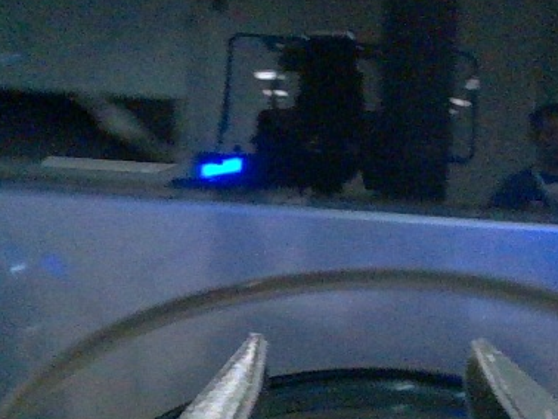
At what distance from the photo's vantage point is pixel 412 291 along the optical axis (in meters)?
0.280

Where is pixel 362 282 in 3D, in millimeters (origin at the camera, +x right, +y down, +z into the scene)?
(40, 35, 281)

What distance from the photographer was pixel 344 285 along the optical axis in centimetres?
28.2

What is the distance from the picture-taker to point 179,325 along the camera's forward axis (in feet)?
0.952

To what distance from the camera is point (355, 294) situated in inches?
11.13

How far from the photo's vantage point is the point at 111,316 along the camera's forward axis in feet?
0.953

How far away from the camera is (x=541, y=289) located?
0.276m

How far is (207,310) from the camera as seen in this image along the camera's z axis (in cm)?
28.7

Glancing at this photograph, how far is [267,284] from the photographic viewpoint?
28.3 cm

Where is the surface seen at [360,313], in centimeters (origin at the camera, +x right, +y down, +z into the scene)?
(4.0, 5.1, 28.6)

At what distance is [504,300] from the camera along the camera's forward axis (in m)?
0.278
